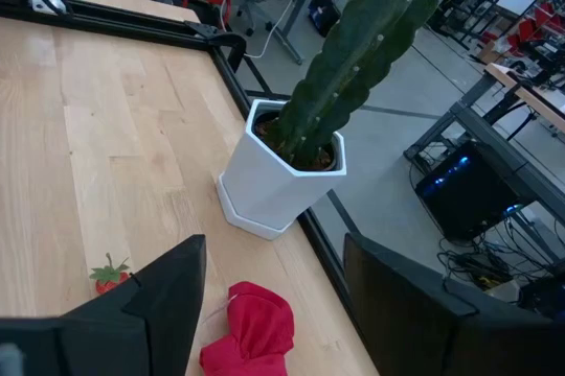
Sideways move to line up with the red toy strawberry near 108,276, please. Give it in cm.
14.7 cm to the left.
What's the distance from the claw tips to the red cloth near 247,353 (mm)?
approx 254 mm
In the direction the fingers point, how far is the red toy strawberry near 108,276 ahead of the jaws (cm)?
19.7 cm.
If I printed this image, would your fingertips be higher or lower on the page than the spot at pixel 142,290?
Higher.
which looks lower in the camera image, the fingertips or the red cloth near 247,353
The red cloth near 247,353.
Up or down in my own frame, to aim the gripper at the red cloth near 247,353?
Down.
